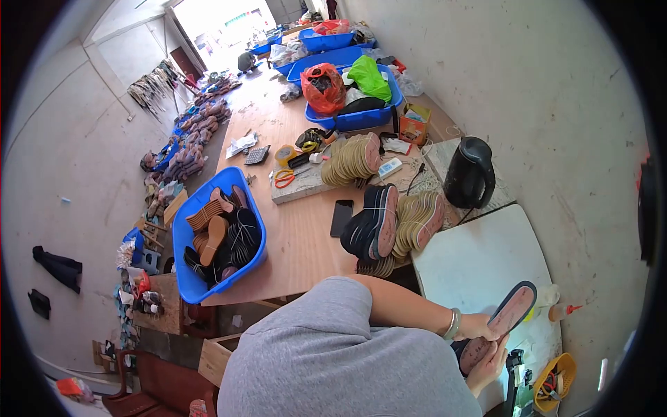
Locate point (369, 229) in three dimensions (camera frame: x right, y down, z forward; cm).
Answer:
(12.1, 5.5, 64.0)

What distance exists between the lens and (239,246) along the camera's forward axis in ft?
2.624

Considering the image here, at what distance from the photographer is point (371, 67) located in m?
1.020

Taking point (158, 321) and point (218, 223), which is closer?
point (218, 223)

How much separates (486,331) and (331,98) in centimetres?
113.5

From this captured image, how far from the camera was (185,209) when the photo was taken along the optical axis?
0.986m

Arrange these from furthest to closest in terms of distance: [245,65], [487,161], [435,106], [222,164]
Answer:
[245,65]
[222,164]
[435,106]
[487,161]

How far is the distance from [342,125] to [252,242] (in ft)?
2.169

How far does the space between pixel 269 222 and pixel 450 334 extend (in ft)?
2.787

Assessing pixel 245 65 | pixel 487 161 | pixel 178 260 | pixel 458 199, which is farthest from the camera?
pixel 245 65

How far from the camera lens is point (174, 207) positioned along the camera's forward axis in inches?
56.10

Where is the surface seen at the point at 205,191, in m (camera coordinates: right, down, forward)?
(-0.662, -0.104, 1.006)

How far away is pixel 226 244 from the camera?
86.7 centimetres

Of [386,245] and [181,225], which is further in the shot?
[181,225]

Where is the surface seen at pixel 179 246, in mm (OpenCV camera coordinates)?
(-729, 173, 849)

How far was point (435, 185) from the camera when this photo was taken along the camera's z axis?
0.798 metres

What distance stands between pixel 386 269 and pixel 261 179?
0.799 m

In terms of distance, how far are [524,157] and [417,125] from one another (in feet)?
1.624

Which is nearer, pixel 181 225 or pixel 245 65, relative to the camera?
pixel 181 225

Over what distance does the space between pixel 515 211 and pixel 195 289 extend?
134.0 cm

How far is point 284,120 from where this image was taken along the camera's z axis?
4.381ft

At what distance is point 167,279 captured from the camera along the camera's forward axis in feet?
4.134

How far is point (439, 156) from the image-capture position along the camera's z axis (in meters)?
0.825
